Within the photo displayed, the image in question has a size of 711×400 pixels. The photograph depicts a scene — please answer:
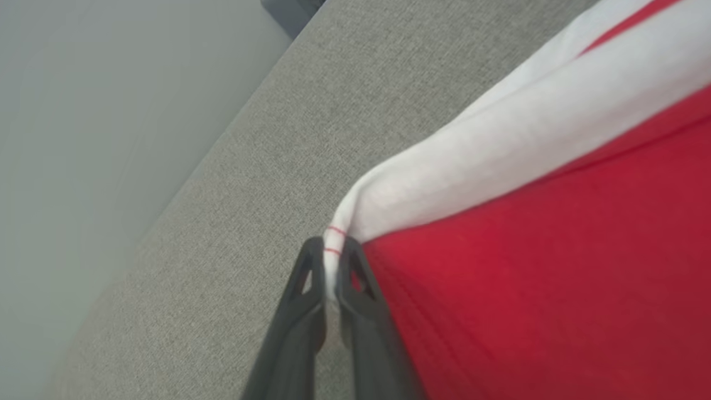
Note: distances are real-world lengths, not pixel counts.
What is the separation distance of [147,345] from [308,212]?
0.14m

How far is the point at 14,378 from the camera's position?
54.9 centimetres

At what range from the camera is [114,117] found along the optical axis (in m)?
0.41

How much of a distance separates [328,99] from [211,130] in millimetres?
381

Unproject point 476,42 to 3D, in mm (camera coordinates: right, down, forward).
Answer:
(56, -73, 169)

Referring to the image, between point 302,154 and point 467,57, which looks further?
point 302,154

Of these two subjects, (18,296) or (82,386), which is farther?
(18,296)

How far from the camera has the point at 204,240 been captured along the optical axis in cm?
21.3

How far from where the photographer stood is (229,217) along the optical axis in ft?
0.68

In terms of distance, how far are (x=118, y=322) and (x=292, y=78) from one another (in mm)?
207

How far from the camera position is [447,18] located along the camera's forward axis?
0.18 m

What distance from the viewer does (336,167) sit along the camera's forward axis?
0.602 feet

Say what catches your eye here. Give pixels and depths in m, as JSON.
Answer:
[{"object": "pale wall", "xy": [27, 127], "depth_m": 0.354}]

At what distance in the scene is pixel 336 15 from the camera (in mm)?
221

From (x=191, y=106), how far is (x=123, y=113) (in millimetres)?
86

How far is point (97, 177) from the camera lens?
443mm

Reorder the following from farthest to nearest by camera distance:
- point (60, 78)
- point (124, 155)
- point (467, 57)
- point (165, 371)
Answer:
point (124, 155)
point (60, 78)
point (165, 371)
point (467, 57)

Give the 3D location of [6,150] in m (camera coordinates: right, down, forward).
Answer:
(-0.380, -0.056, 0.351)
